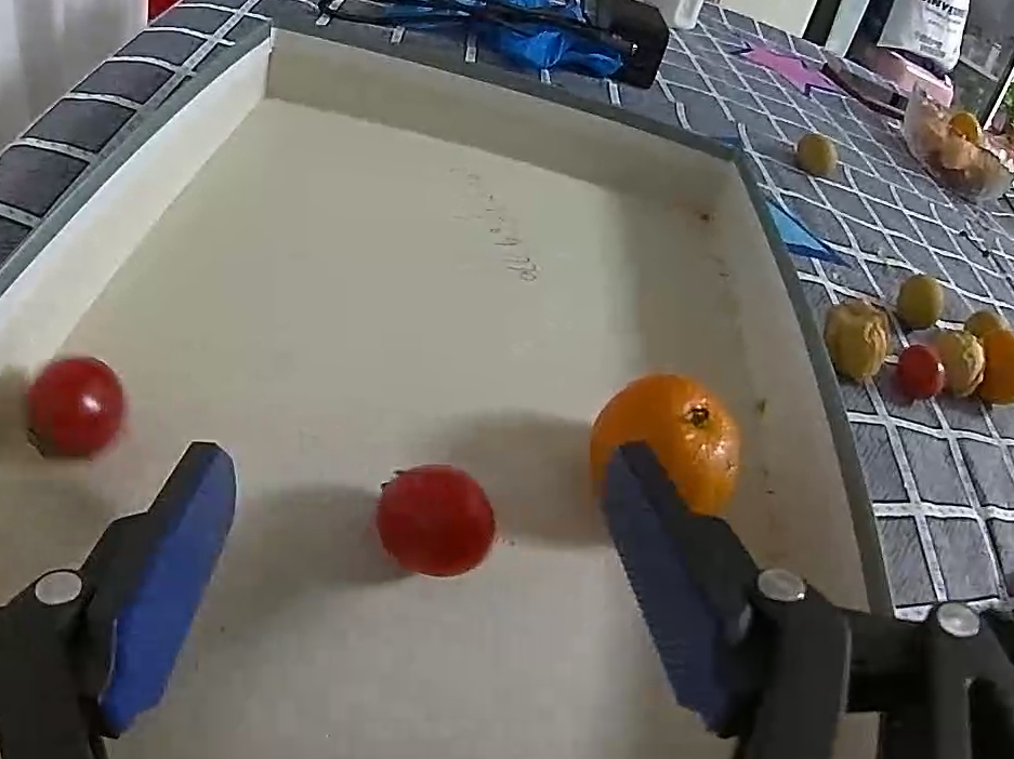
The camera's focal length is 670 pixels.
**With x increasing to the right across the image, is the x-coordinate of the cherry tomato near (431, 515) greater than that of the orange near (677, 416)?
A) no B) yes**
A

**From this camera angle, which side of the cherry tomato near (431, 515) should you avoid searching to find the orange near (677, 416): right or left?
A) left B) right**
A

